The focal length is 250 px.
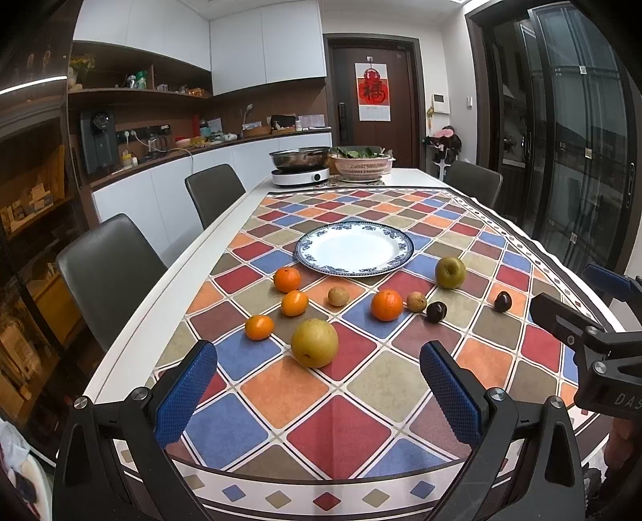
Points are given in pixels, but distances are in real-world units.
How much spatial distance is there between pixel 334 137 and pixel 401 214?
180.9 cm

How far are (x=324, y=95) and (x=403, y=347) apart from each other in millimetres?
2397

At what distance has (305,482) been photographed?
0.143 meters

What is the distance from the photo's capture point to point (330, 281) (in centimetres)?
38.0

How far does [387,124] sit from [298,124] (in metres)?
0.940

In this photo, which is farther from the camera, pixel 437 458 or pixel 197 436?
pixel 197 436

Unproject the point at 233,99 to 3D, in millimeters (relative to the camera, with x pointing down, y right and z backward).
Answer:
(-1696, -834, -1886)

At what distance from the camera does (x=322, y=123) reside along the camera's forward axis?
2.019 m

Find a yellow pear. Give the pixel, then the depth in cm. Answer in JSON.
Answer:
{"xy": [314, 343], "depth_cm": 22.7}

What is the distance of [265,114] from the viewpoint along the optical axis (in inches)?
78.02

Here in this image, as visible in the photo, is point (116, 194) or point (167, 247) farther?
point (167, 247)

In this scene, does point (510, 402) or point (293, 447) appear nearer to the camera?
point (510, 402)

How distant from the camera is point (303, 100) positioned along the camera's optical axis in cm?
191.8

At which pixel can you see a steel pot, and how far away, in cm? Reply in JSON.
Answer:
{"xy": [300, 162], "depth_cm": 90.8}

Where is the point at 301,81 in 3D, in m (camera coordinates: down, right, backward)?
(-1.659, -0.148, -1.669)

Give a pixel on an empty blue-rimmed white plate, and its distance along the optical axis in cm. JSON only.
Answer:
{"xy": [397, 239], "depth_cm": 46.4}

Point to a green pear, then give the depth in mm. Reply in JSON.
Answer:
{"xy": [450, 271], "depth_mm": 317}

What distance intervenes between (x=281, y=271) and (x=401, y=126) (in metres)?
2.548

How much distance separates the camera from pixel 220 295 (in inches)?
14.58

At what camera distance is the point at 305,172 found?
918 mm

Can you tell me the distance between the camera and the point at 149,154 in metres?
1.249
